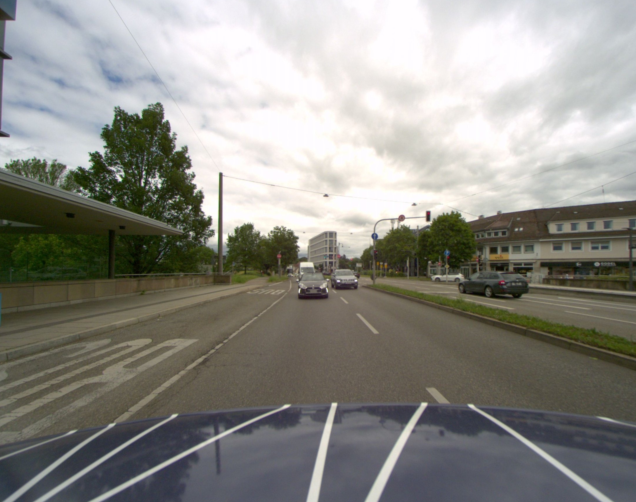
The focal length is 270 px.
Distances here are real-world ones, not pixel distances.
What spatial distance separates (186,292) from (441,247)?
38074 millimetres

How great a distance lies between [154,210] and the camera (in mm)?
20642

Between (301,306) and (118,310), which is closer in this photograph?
(118,310)

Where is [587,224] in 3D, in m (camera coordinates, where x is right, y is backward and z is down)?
(39.36, -36.65, -3.81)

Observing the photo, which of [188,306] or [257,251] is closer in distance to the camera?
[188,306]

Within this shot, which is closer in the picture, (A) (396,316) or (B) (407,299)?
(A) (396,316)

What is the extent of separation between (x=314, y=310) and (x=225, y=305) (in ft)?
14.8

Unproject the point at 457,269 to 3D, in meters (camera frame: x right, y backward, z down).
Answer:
(23.53, -42.92, 3.12)

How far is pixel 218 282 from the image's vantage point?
24752 mm

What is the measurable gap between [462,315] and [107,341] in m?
9.58

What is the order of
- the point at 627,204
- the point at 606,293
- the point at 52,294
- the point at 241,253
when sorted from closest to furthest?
the point at 52,294, the point at 606,293, the point at 627,204, the point at 241,253

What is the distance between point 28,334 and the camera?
6391 mm

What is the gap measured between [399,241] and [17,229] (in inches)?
2610

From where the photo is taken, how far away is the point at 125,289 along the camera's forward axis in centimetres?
1340

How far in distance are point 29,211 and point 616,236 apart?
183 ft

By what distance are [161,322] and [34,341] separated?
295 cm

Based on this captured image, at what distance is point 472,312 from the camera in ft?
27.5

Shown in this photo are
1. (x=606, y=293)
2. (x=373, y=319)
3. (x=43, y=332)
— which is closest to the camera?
(x=43, y=332)

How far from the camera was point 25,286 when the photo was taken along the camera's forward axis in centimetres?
919

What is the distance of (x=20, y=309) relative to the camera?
8.83 metres

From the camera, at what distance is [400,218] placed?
23.0 meters

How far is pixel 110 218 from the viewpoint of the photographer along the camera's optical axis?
31.4 feet

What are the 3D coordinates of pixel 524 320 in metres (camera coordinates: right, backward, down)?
(6.91, -8.27, 2.30)
